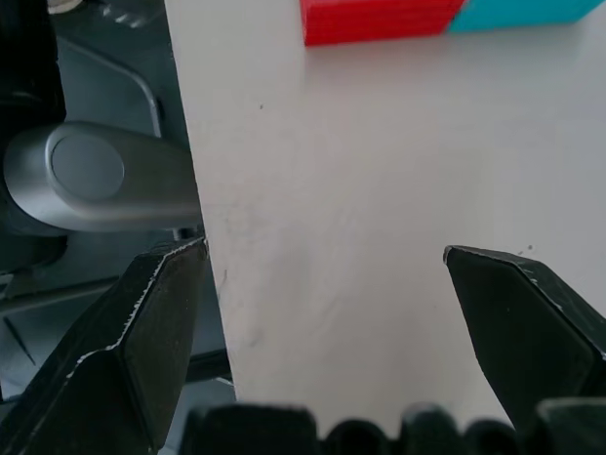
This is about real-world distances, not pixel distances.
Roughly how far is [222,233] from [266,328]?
0.048 metres

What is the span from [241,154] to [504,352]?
13.7 cm

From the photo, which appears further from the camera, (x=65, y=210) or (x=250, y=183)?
(x=65, y=210)

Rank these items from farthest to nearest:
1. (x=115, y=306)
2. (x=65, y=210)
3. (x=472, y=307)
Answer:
(x=65, y=210) → (x=472, y=307) → (x=115, y=306)

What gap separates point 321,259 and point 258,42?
107 mm

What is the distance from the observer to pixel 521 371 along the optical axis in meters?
0.073

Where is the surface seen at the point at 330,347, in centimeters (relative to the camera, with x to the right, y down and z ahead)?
(1.2, 5.4, 17.5)

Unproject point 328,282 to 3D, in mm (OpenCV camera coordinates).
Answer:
(12, 25, 177)

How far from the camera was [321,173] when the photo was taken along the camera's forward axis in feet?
0.593

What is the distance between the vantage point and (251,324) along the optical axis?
0.578 ft

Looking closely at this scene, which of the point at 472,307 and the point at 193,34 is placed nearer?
the point at 472,307

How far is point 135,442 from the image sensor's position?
0.206 ft

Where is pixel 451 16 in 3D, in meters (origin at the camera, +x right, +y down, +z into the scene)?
(0.064, -0.091, 0.166)

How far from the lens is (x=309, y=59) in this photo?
18.2 cm

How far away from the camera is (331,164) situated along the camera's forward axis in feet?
0.593

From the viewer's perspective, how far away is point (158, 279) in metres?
0.068

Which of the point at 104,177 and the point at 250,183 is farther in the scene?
the point at 104,177

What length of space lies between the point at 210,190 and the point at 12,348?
92.0 centimetres

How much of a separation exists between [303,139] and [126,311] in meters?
0.135

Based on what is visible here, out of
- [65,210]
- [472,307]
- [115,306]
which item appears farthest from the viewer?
[65,210]

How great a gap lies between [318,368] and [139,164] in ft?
0.871

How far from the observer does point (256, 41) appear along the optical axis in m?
0.183

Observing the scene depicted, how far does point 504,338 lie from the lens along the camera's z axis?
0.078 m
